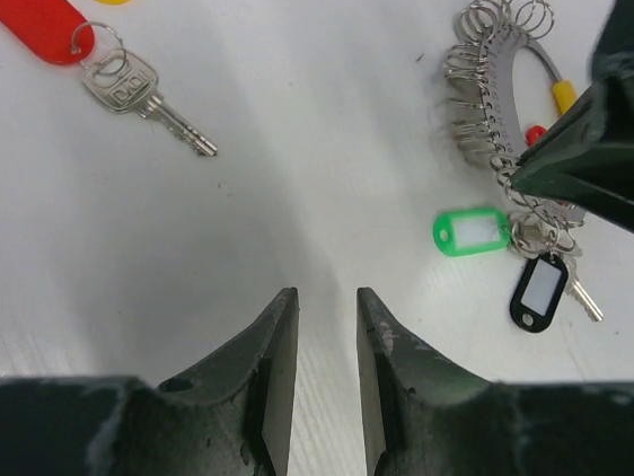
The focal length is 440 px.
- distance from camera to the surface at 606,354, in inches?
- About 9.5 in
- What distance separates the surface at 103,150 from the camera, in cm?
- About 15.8 cm
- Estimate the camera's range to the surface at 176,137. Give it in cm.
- About 16.9 cm
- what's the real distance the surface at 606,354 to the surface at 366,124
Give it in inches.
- About 7.5 in
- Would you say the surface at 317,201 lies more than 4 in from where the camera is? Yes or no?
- Yes
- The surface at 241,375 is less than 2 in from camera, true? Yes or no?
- No
